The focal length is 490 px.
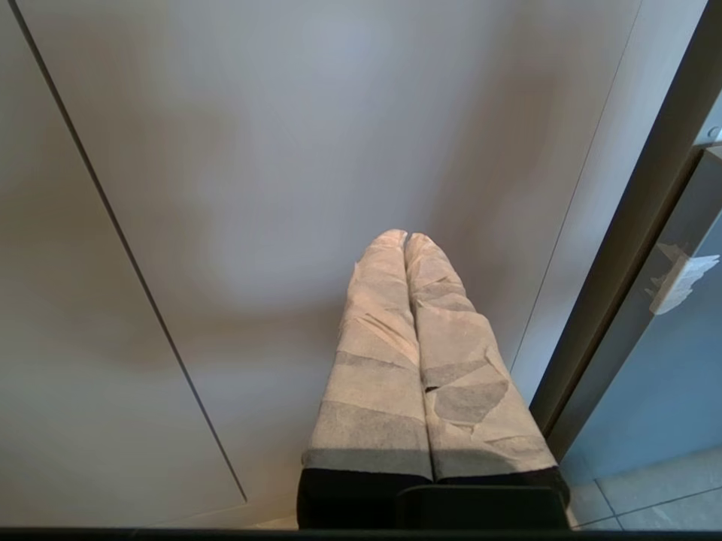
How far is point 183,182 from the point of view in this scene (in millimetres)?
397

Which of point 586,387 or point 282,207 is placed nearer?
point 282,207

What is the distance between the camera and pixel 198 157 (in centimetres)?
38.6

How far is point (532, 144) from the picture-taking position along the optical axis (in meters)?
0.460

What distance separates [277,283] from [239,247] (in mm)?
62

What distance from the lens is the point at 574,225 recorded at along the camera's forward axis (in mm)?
557

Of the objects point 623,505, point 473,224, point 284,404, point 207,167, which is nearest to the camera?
point 207,167

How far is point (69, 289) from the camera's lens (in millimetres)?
439

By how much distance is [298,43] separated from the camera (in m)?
0.347

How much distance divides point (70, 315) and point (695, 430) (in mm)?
1054

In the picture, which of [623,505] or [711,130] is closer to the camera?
[711,130]

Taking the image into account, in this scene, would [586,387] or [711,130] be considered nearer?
[711,130]

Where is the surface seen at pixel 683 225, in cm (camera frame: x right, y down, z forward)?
(34.1, -4.8, 51.8)

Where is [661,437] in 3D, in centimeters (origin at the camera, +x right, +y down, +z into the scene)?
(56.5, 31.5, 91.5)

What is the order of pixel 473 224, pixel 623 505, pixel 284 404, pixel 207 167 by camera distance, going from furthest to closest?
pixel 623 505
pixel 284 404
pixel 473 224
pixel 207 167

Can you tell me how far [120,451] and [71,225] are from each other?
0.374 m

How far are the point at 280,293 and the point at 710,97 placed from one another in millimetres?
457

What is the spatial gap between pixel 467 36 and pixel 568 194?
0.730 ft

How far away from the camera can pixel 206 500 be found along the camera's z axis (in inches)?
31.73

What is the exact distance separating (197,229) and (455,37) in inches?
10.36

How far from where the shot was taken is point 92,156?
14.27 inches

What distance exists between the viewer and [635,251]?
1.940 feet

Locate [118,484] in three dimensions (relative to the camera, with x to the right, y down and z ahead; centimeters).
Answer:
(-34.9, 30.7, 69.7)
